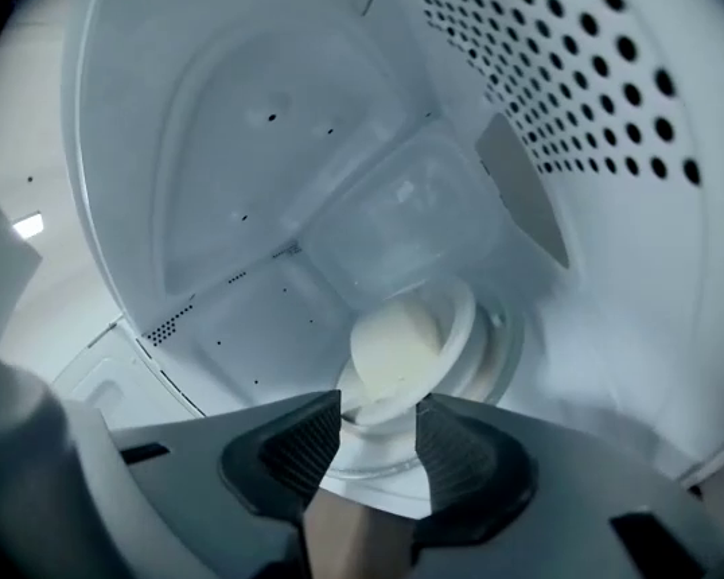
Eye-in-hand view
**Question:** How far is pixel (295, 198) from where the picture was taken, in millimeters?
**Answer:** 226 mm.

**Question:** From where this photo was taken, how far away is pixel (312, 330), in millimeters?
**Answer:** 310 mm.

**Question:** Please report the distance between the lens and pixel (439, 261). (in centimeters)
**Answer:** 27.0 cm.

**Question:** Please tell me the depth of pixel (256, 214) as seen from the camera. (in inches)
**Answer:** 7.9 in.

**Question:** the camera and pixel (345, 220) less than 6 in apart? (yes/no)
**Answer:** No.

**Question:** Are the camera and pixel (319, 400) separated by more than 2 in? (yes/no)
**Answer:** Yes.

